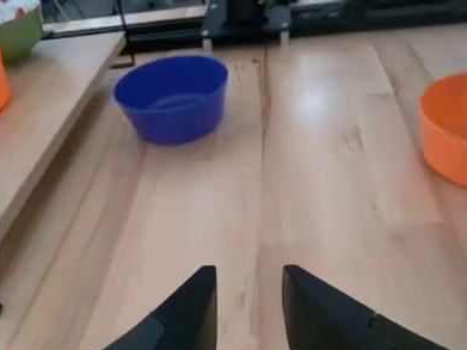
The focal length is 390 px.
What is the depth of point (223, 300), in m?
0.261
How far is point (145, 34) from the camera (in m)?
0.580
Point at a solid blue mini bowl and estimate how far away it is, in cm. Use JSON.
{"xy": [170, 91], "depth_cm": 45.4}
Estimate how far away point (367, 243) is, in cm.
27.9
